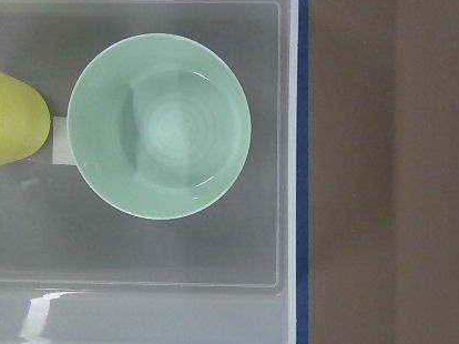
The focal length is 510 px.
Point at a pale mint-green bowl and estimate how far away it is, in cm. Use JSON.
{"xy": [159, 121], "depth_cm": 38.1}
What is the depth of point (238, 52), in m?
0.377
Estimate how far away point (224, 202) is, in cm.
38.8
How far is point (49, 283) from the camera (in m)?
0.395
